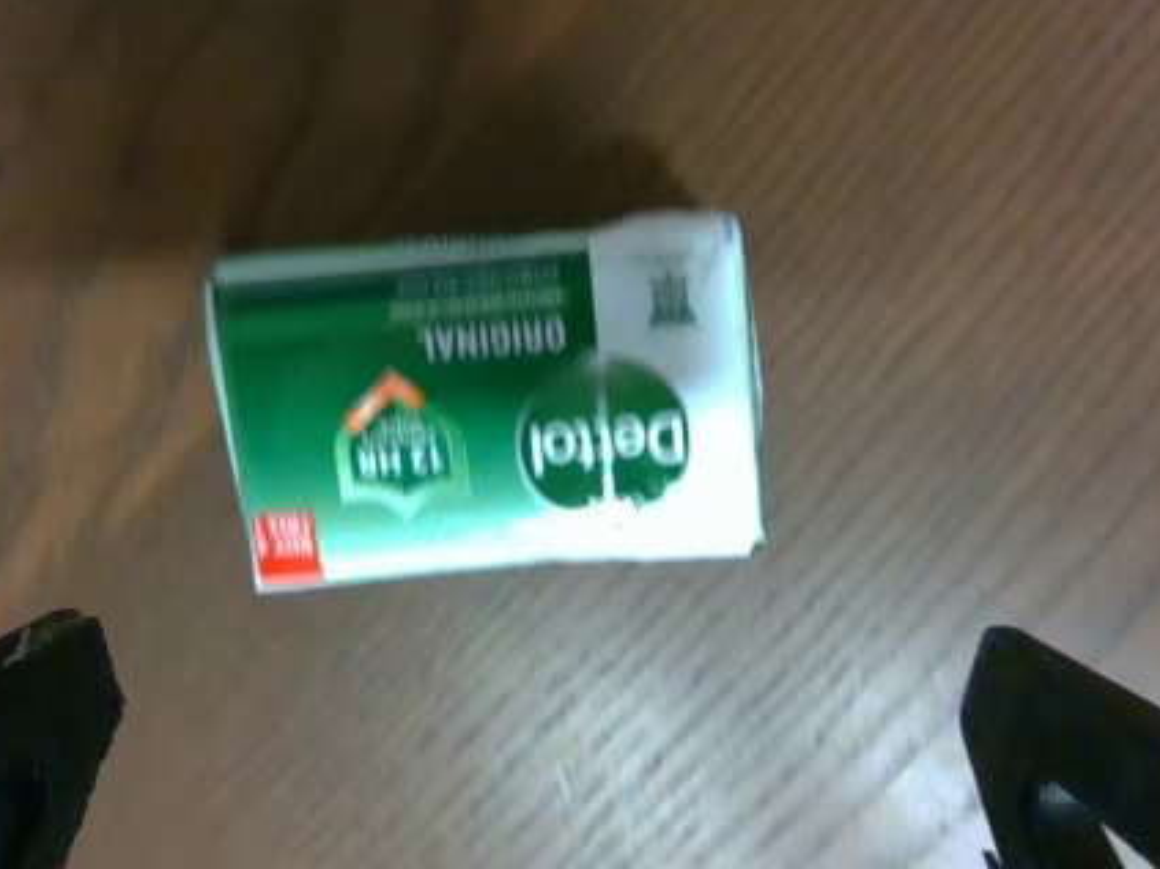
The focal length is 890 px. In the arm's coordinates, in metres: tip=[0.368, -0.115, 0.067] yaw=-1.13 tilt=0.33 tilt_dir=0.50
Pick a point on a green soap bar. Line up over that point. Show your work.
Green soap bar: at (489, 390)
Spot straight below the gripper: (533, 550)
Gap right in the picture ≈ -0.007 m
Gap up in the picture ≈ 0.027 m
Picture right, in the arm's axes = (cos(yaw), sin(yaw)) = (cos(-1.13), sin(-1.13)) = (0.427, -0.904)
Picture up, in the arm's axes = (-sin(yaw), cos(yaw)) = (0.904, 0.427)
Move = gap right × picture right + gap up × picture up = -0.007 × (0.427, -0.904) + 0.027 × (0.904, 0.427) = (0.021, 0.018) m
New position = tip + move = (0.368, -0.115) + (0.021, 0.018) = (0.389, -0.097) m
Distance to move = √(0.021² + 0.018²) = 0.028 m
Lined up already (within 0.02 m)? 0.028 ≥ 0.02, so no
